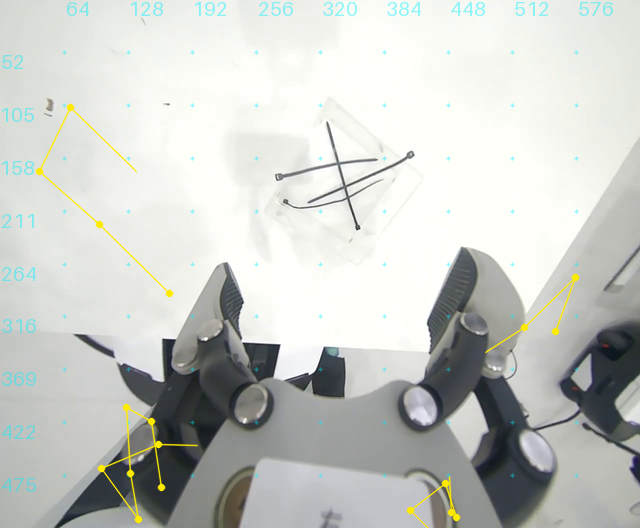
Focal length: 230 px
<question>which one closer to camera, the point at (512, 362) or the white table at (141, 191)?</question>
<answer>the white table at (141, 191)</answer>
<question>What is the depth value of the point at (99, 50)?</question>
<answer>~15.3 centimeters</answer>
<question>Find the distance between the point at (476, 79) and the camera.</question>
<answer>~19.3 centimeters</answer>
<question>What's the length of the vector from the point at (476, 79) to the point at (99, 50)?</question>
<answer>~28.7 centimeters</answer>
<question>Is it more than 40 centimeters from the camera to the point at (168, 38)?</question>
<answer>no</answer>
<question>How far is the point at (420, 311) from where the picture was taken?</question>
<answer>~29.4 centimeters</answer>
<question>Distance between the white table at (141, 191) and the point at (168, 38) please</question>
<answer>~11.6 centimeters</answer>
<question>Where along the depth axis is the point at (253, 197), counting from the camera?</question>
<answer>~20.6 centimeters</answer>
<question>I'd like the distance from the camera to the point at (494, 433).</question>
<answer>~6.7 centimeters</answer>
